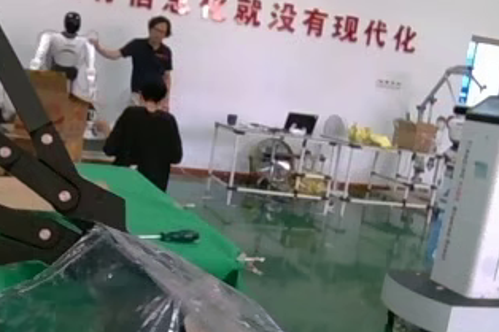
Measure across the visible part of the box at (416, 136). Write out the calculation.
Actual span ≈ 34.8 cm
Endpoints: (395, 134), (434, 138)
Span in pixels = √((434 − 395)² + (138 − 134)²) = 39 px
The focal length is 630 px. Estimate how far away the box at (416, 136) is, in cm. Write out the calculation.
Distance = focal length × actual span / span in pixels = 630 × 34.8 / 39 = 562.2 cm
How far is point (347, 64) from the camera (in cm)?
610.4
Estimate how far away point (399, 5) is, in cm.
608.3
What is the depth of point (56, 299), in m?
0.186
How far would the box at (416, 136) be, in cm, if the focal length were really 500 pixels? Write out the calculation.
Distance = focal length × actual span / span in pixels = 500 × 34.8 / 39 = 446.2 cm
